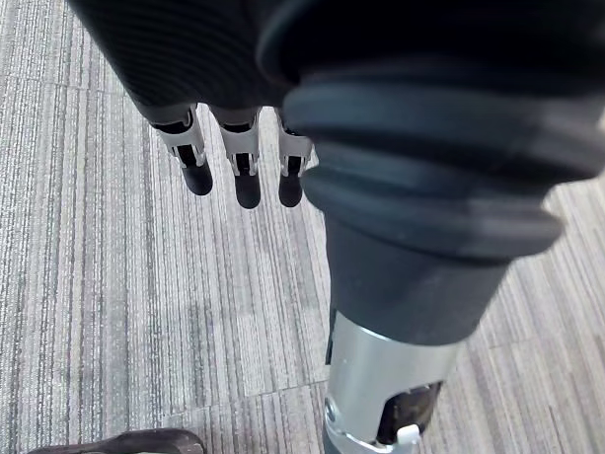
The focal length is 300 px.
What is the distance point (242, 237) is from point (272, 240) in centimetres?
4.8

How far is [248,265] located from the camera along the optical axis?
432 mm

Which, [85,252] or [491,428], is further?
[491,428]

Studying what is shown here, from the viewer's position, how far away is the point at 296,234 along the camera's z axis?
484mm

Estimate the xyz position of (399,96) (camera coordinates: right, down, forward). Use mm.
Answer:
(16, -21, 50)

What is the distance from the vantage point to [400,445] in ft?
0.266

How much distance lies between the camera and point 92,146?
404 millimetres

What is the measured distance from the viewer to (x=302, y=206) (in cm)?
50.9

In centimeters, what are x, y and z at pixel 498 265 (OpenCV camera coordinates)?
(4.1, 0.8, 6.1)

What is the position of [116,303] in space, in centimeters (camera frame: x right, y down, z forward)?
(-21.8, 9.0, 35.2)

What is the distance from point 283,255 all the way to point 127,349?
231 millimetres

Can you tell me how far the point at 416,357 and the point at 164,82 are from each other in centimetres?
9.1

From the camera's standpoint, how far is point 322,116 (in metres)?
0.058

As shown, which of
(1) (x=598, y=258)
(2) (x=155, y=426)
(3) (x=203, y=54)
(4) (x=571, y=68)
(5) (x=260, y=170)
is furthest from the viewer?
(1) (x=598, y=258)

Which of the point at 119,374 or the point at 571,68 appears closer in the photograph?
the point at 571,68

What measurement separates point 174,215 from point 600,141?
431 millimetres

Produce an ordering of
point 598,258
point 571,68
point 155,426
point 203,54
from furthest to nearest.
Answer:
point 598,258 > point 155,426 > point 203,54 > point 571,68

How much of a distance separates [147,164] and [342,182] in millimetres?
436

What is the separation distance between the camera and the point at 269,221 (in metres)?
0.473

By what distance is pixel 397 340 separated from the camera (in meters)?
0.067

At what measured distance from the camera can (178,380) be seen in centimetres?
34.8

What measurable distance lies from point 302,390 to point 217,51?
42.5cm

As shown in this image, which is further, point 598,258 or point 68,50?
point 598,258
